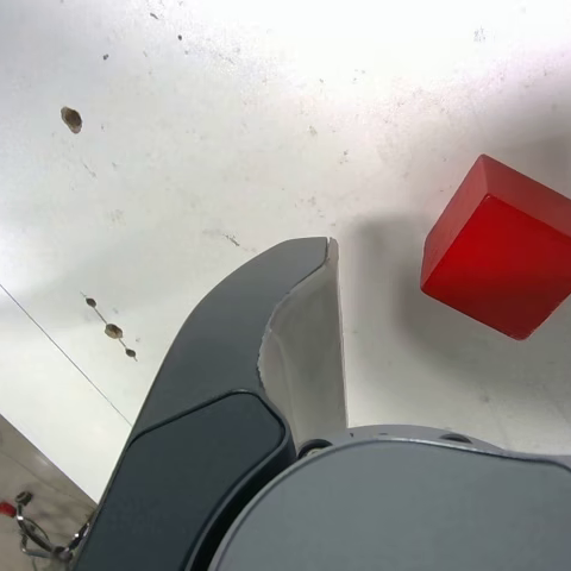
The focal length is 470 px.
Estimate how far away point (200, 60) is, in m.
0.17
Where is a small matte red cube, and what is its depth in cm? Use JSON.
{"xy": [510, 248], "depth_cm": 14.0}
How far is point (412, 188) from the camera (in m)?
0.18
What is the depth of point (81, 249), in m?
0.23
